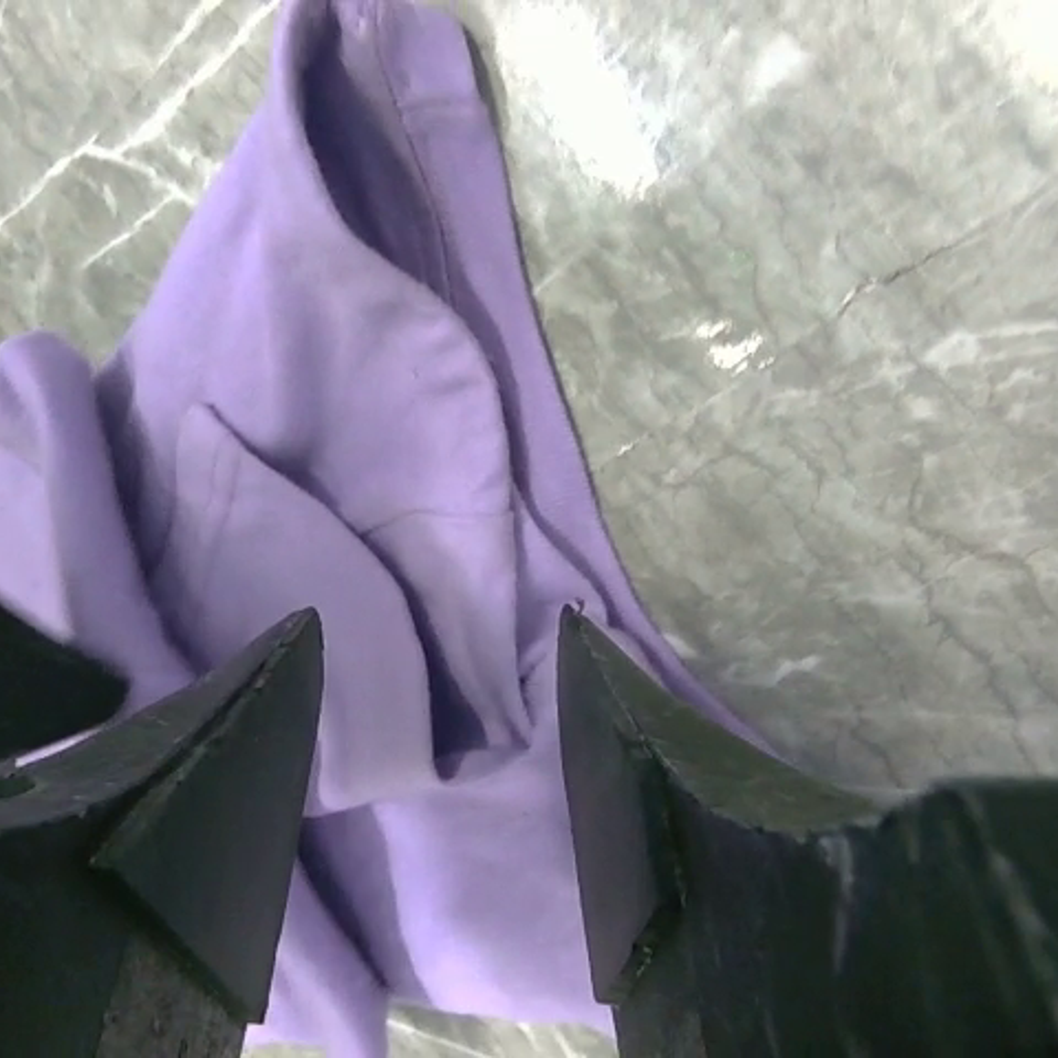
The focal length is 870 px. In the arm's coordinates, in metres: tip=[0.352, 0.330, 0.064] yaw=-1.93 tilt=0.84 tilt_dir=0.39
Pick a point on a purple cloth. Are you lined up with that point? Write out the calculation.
Purple cloth: pixel (325, 424)
Going straight down, the gripper lands at: (575, 560)
Error right in the image ≈ -0.059 m
Error up in the image ≈ 0.025 m
Image right, in the arm's axes = (cos(yaw), sin(yaw)) = (cos(-1.93), sin(-1.93)) = (-0.352, -0.936)
Image up, in the arm's axes = (-sin(yaw), cos(yaw)) = (0.936, -0.352)
Move = error right × image right + error up × image up = -0.059 × (-0.352, -0.936) + 0.025 × (0.936, -0.352) = (0.044, 0.046) m
Target = tip + move = (0.352, 0.330) + (0.044, 0.046) = (0.396, 0.376) m
Distance to move = √(0.044² + 0.046²) = 0.064 m
Lined up (within 0.02 m)? 0.064 ≥ 0.02, so no
